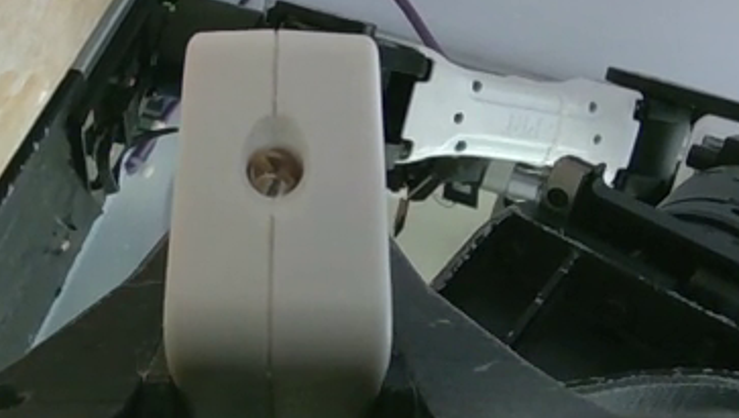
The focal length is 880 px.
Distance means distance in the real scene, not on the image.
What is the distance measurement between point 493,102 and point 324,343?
453 mm

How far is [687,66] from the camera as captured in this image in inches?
32.68

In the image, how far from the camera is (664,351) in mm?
227

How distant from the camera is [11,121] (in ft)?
1.16

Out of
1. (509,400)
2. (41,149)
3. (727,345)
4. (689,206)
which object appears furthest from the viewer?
(41,149)

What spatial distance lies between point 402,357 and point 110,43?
1.285 ft

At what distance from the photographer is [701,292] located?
0.23 m

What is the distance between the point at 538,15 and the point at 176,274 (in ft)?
2.56

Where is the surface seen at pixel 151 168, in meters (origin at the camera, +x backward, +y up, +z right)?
(-0.584, 0.028, -0.148)

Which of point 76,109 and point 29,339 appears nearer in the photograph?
point 76,109

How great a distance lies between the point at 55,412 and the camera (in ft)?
0.22

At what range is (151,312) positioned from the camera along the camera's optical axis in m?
0.10

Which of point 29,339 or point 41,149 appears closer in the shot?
point 41,149

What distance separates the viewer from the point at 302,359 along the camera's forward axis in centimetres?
8.2

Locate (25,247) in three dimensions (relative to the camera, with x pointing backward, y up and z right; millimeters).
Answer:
(-404, -18, -163)

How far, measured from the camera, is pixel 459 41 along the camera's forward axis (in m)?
0.86

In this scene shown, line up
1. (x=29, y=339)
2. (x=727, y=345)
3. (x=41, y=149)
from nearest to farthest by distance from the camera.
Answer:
(x=727, y=345), (x=41, y=149), (x=29, y=339)

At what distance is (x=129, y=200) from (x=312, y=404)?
0.49m

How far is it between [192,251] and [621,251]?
0.18 metres

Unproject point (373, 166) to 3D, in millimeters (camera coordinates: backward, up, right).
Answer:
(-85, 4, 0)

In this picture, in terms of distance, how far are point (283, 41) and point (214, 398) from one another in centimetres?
3.6

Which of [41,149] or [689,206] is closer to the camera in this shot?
[689,206]

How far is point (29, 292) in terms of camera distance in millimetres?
429
